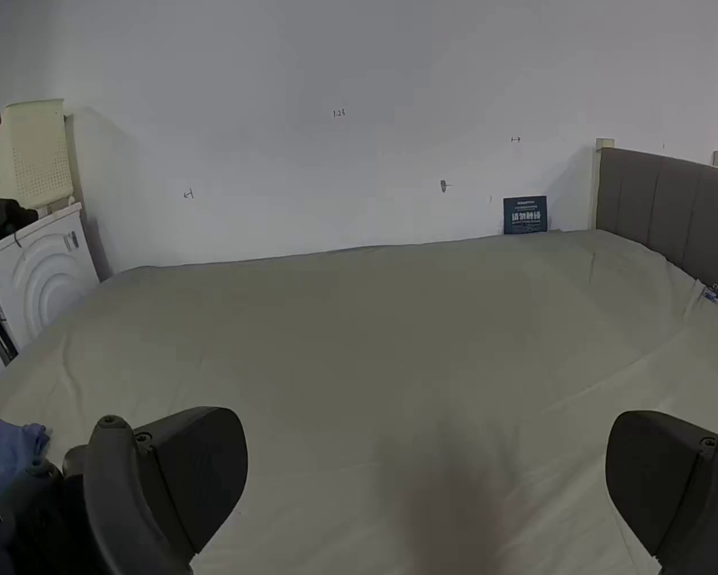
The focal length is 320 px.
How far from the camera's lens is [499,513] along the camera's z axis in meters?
0.28

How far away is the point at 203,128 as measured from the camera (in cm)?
103.3

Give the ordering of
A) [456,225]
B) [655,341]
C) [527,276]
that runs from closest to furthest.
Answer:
[655,341]
[527,276]
[456,225]

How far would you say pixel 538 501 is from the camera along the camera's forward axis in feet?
0.90

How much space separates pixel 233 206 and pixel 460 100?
35.29 inches

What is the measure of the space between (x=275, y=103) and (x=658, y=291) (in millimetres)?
1242

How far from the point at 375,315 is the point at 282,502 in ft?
1.40

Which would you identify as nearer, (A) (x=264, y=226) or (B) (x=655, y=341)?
(B) (x=655, y=341)

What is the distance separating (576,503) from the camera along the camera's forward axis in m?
0.25

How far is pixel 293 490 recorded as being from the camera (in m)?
0.35

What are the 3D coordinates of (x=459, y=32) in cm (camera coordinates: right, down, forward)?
(28.6, -83.3, 80.1)

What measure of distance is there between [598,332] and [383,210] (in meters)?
0.80

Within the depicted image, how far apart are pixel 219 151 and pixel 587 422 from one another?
50.70 inches

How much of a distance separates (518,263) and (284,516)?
793mm

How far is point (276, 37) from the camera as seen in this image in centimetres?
87.0

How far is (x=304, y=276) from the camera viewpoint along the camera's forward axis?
94.4cm

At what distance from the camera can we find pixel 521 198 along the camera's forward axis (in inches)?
40.64

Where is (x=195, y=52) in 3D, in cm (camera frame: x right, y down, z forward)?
(-65.9, -81.4, 90.3)

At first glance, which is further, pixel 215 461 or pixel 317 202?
pixel 317 202

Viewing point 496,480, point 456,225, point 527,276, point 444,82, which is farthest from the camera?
point 456,225

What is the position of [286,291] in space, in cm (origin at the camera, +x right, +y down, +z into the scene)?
(-19.5, 1.2, 87.0)

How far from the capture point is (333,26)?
2.750 feet
